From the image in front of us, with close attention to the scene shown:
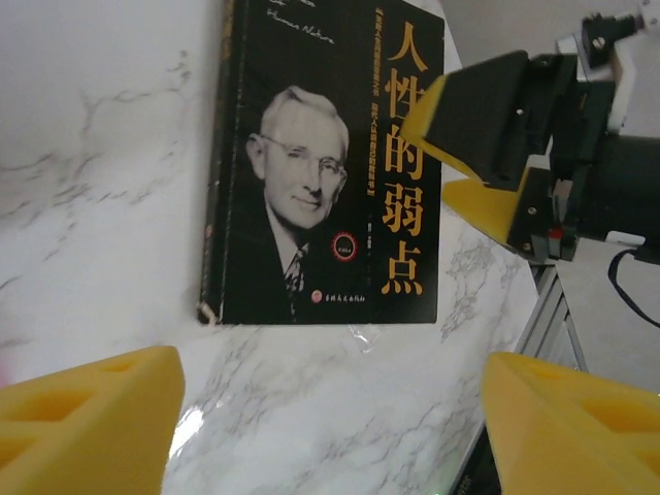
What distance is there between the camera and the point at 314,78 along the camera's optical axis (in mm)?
220

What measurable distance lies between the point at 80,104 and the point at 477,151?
6.77 inches

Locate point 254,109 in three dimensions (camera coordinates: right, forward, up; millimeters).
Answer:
(-37, 199, 68)

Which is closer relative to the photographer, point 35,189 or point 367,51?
point 35,189

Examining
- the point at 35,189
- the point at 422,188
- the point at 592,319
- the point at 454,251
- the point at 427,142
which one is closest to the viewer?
the point at 35,189

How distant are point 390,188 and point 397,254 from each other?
4.1 cm

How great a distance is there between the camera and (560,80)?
177mm

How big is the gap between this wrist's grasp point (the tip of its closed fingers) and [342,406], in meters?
0.172

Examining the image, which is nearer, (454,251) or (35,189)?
(35,189)

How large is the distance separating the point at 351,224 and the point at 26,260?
0.151 meters

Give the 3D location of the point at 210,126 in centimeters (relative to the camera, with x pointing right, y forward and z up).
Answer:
(-5.9, 20.2, 6.1)

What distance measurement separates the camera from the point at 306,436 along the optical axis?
0.231 meters

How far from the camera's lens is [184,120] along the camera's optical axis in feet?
0.631

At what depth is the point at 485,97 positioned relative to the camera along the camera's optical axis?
0.187 m

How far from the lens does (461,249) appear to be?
356 mm

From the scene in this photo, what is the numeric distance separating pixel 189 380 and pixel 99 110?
125mm

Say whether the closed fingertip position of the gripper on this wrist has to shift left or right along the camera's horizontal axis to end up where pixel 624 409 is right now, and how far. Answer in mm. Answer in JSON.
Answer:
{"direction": "right", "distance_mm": 50}

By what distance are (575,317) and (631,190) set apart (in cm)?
40.4

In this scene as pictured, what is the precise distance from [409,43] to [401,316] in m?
0.178

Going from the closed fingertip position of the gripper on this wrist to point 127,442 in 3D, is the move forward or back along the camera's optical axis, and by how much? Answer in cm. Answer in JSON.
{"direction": "back", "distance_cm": 2.4}

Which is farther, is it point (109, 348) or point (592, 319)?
point (592, 319)

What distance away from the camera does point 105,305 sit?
0.165m

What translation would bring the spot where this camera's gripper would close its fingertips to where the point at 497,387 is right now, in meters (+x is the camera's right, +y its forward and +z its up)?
(0.036, -0.009, -0.001)

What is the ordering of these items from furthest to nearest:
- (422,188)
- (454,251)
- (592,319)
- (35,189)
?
(592,319) → (454,251) → (422,188) → (35,189)

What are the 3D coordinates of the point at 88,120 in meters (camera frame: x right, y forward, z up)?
(-0.099, 0.165, 0.052)

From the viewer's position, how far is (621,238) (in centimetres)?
20.1

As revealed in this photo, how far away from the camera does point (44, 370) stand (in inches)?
5.92
